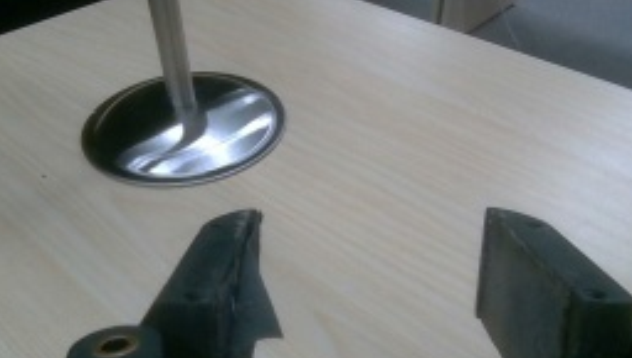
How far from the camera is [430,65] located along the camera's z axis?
47.4 cm

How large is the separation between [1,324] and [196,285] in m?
0.248

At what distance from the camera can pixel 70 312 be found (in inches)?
10.78

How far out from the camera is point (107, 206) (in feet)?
1.103

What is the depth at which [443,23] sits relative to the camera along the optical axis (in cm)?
178.7

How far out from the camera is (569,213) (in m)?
0.330

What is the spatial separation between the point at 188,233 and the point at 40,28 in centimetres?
33.8

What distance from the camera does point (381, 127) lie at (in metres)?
0.401

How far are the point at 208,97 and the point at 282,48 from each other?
0.355 feet

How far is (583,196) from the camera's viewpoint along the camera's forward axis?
0.342m

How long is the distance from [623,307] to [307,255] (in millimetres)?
244

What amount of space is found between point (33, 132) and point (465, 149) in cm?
31.4

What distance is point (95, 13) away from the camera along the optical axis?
0.556m

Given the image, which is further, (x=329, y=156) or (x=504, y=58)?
(x=504, y=58)

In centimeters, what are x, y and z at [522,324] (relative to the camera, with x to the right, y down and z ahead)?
(3.2, 2.3, 8.1)

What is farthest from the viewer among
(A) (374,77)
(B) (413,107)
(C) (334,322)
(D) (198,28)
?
(D) (198,28)

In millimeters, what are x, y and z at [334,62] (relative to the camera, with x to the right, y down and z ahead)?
(16, -101, 476)

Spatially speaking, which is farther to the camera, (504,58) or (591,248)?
(504,58)

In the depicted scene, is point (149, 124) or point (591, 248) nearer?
point (591, 248)

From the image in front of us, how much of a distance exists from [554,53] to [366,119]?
1720 millimetres

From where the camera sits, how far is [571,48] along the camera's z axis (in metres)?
1.907

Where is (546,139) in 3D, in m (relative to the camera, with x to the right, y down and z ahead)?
(0.168, -0.028, 0.389)

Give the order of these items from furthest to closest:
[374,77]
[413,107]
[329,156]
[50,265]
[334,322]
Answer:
[374,77], [413,107], [329,156], [50,265], [334,322]
